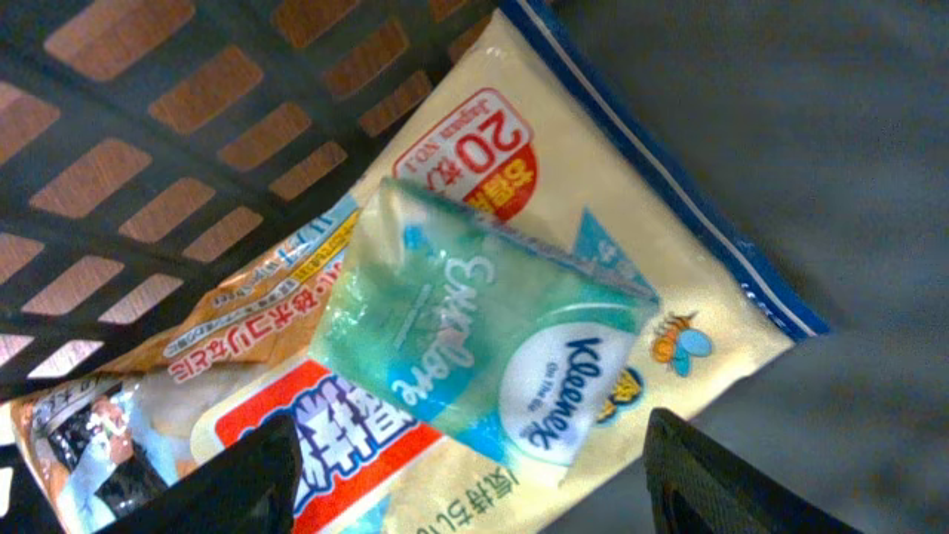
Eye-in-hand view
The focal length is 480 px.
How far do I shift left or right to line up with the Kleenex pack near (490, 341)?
Right: 0.004 metres.
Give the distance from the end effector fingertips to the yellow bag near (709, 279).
Approx. 0.086 metres.
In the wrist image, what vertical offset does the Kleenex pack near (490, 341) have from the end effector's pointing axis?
Up: 0.008 metres.
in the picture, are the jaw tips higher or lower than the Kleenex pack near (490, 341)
Lower.
